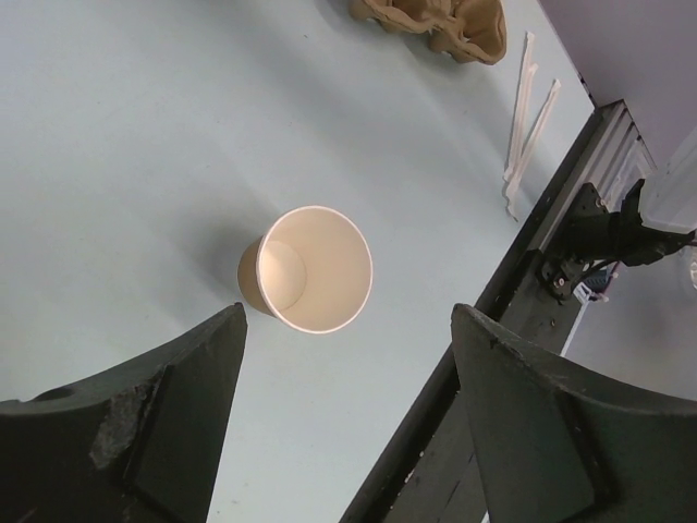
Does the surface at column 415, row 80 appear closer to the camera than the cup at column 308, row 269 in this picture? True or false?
false
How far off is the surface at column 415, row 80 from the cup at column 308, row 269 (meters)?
I get 0.260 meters.
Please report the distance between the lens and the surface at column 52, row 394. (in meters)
Approximately 0.077 meters.
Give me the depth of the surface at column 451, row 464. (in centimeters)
45.2 centimeters, roughly.
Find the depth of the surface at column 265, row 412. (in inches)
14.0 inches, roughly.
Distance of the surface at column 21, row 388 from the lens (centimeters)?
That's 27.2 centimeters.
